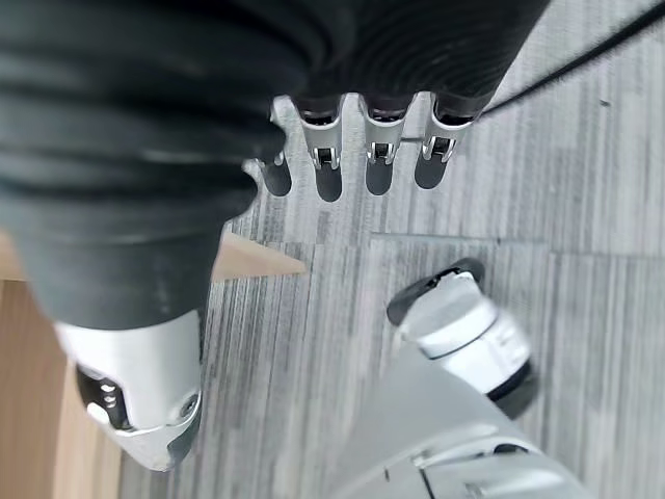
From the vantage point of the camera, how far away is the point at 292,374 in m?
0.649

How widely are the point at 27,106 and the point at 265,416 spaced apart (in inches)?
27.57

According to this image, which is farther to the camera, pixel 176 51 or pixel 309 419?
pixel 309 419

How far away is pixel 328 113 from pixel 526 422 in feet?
2.114

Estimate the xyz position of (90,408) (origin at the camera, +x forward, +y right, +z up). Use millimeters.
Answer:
(77, -52, -33)

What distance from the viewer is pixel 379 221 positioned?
0.630 metres

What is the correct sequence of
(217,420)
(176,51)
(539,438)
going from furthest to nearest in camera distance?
(217,420), (539,438), (176,51)

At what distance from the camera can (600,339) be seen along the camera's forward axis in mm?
536

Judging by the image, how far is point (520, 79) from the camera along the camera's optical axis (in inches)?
23.65

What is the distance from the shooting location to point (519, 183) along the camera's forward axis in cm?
58.4

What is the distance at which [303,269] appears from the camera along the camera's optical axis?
64.0 cm

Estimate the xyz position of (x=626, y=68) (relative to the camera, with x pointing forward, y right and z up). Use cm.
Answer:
(56.4, 54.6, 34.7)

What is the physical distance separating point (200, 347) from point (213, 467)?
0.731 metres

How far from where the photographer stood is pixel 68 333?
0.062 meters

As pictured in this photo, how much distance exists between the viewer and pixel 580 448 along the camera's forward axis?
1.732 ft

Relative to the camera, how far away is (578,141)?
570mm

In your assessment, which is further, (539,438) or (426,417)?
(539,438)

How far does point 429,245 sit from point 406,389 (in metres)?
0.362

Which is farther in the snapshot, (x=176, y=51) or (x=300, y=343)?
(x=300, y=343)

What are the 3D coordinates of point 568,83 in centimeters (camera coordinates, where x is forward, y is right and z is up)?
(58.3, 45.3, 32.5)

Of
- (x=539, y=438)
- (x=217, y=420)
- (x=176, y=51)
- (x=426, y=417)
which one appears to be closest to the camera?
(x=176, y=51)

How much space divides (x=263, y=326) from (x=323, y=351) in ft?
0.442

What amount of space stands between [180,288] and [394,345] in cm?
58.9
